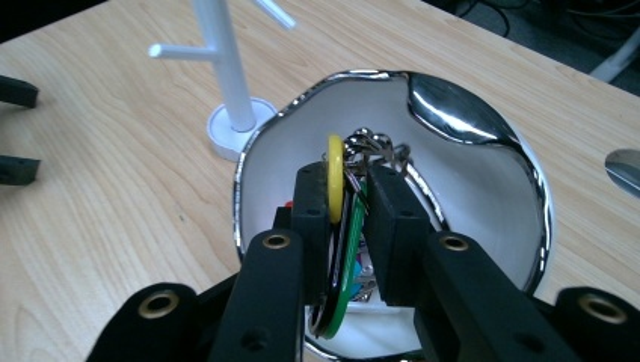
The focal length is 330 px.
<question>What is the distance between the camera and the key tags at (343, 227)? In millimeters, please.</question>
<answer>92 mm from the camera.</answer>
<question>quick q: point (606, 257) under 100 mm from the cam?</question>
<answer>no</answer>
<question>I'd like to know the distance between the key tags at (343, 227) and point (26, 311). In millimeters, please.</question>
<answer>The distance is about 229 mm.</answer>
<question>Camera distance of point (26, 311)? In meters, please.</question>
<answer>0.203 m.</answer>
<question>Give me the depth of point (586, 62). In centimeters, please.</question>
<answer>Estimated at 129.5 cm.</answer>
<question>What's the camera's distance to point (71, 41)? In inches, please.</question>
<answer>Looks like 14.2 in.</answer>
